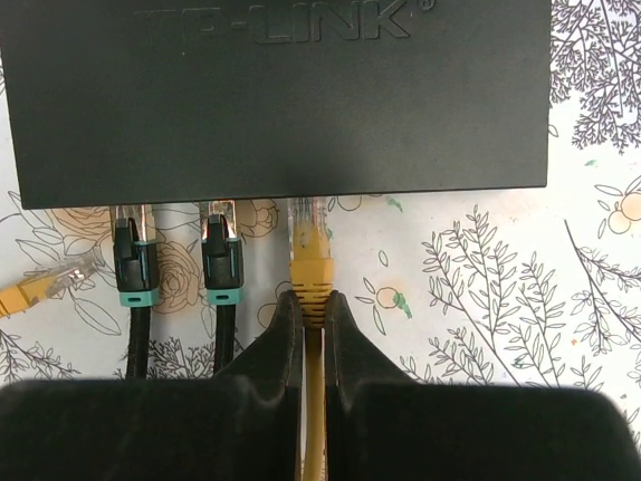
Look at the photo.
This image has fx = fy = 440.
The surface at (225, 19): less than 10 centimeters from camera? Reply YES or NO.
NO
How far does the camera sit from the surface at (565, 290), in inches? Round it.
6 inches
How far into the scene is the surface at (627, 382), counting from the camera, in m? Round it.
0.16 meters
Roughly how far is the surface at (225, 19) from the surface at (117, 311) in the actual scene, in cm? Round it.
11 centimeters
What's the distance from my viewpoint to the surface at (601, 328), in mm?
161 millimeters
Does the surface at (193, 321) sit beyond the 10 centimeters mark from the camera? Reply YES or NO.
YES
